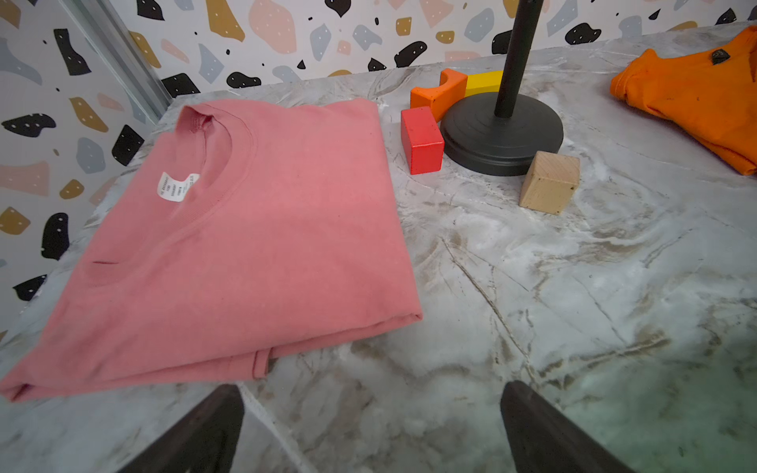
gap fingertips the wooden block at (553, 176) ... 18.1 centimeters
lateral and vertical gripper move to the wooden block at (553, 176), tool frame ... right 12.5 centimeters / up 4.3 centimeters
